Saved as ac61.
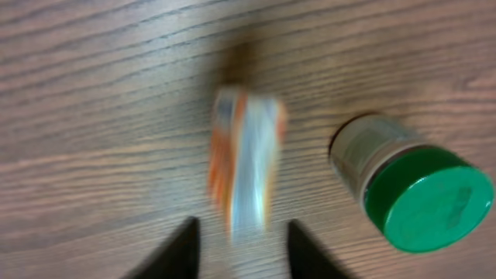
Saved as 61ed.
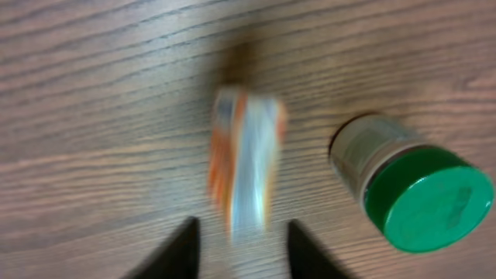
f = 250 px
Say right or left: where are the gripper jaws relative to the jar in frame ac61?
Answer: Left.
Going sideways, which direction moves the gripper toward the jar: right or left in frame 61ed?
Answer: Right.
